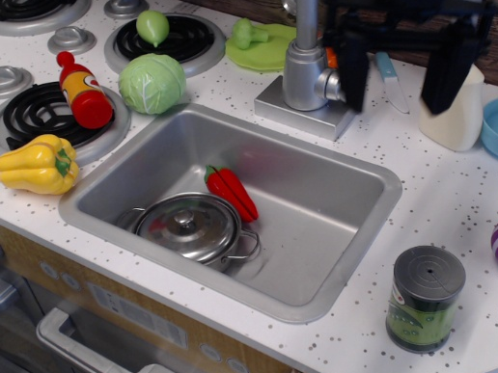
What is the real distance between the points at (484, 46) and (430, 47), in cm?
3.3
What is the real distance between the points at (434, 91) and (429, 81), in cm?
1.1
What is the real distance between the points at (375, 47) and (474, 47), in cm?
5.7
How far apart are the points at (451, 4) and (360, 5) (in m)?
0.056
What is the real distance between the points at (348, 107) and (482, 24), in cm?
9.2
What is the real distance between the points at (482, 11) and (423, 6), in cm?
3.8
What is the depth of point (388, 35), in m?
0.340
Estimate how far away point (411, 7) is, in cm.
32.3
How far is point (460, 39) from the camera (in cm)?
34.1
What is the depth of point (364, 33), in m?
0.330
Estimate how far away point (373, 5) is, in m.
0.324
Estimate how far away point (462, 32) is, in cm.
34.4
